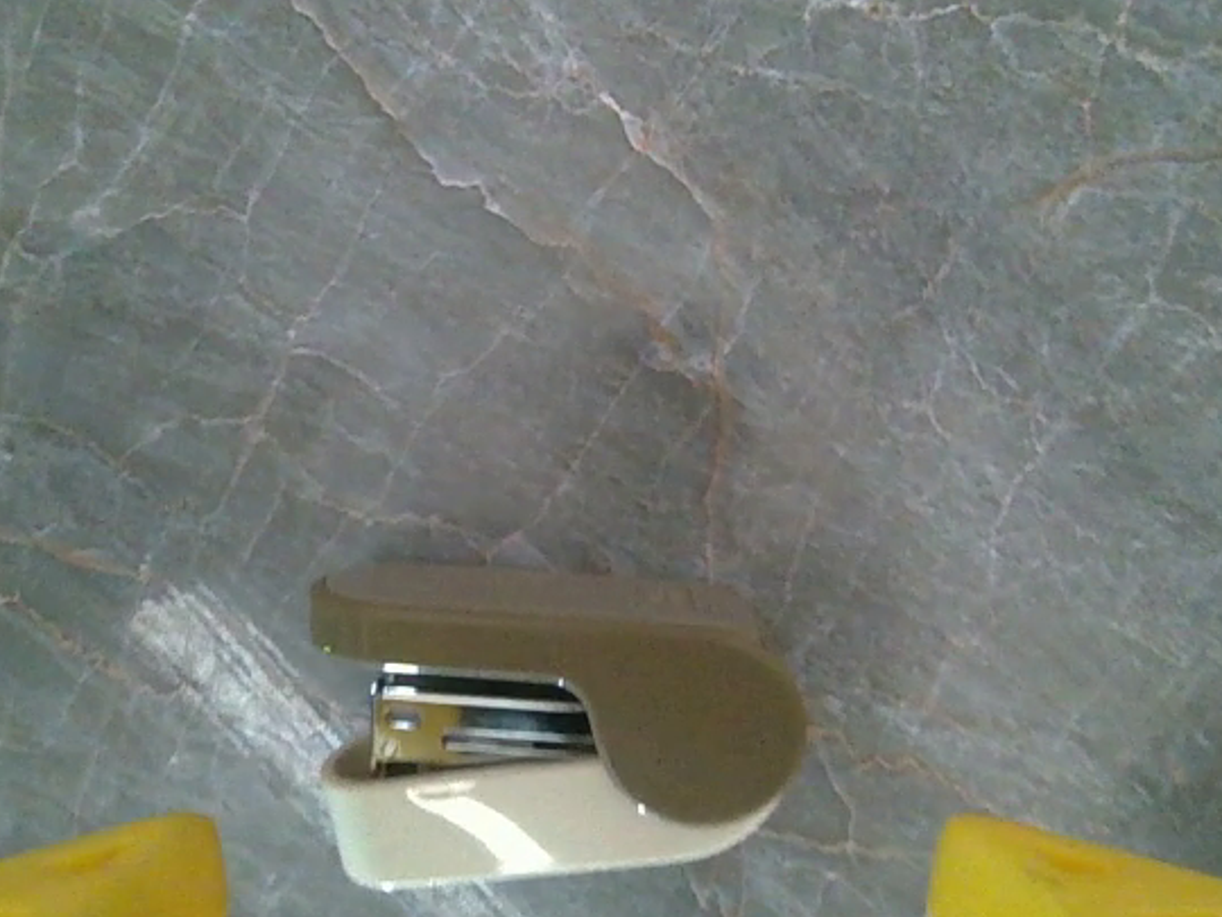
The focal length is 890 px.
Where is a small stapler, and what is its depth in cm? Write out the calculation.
Pixel: (573, 723)
Edge pixels: (371, 728), (798, 694)
Span in the image = √((798 − 371)² + (728 − 694)²) = 428 px
Physical span ≈ 5.6 cm
Distance from the camera = focal length × physical span ÷ span in the image = 890 × 5.6 ÷ 428 = 11.6 cm
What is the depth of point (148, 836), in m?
0.083
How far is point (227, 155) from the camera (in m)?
0.130
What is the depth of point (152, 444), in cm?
13.7
